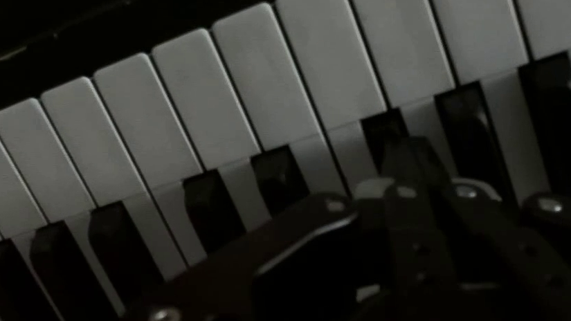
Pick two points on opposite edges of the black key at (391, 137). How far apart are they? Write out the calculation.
Actual size ≈ 1.5 cm
Edge pixels: (367, 146), (408, 132)
Apparent size = √((408 - 367)² + (146 - 132)²) = 43 px
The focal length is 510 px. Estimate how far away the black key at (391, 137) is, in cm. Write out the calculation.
Distance = focal length × actual size / apparent size = 510 × 1.5 / 43 = 17.8 cm
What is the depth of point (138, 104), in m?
0.18
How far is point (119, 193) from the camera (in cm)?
19.4
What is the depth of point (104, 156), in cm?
19.0
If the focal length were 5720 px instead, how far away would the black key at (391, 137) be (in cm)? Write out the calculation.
Distance = focal length × actual size / apparent size = 5720 × 1.5 / 43 = 199.5 cm
